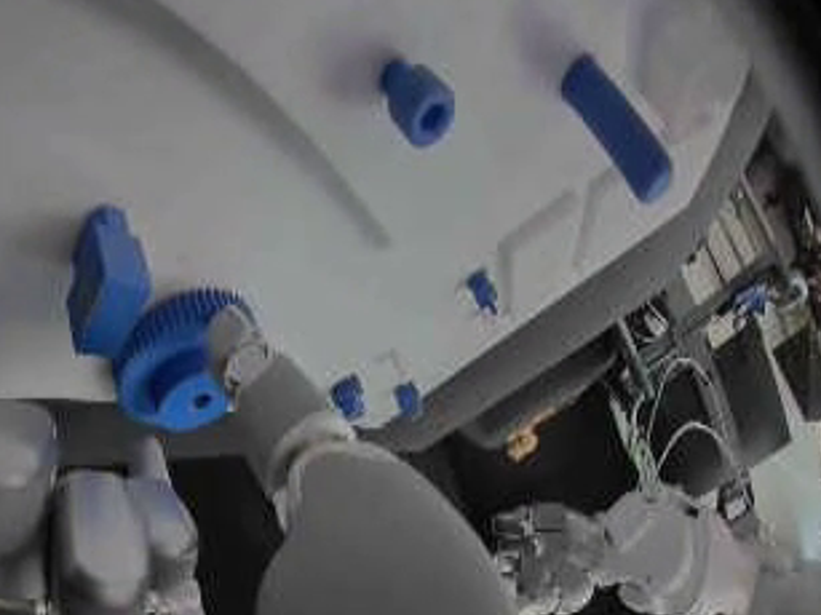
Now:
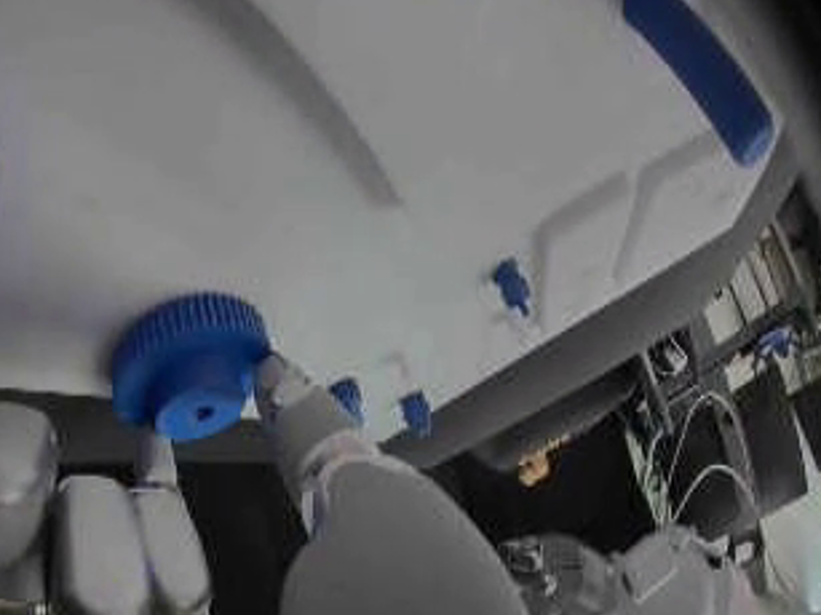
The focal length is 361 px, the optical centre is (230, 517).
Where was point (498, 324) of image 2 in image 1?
[474, 321]
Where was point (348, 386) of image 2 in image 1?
[352, 382]
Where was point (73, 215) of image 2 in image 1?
[170, 267]
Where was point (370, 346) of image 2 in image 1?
[367, 347]
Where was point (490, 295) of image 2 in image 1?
[465, 299]
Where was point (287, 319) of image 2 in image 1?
[307, 334]
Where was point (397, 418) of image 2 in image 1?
[392, 405]
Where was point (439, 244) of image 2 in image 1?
[423, 267]
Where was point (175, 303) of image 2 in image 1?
moved
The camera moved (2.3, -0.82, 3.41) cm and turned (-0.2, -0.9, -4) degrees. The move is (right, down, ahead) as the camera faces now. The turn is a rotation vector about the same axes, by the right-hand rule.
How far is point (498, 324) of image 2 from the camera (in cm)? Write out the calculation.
Same point in image 1: (474, 321)
Lens distortion: too large to triangulate
Depth ≈ 17.2 cm
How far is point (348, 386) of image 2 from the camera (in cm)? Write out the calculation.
Same point in image 1: (352, 382)
Lens distortion: too large to triangulate
Depth ≈ 18.4 cm
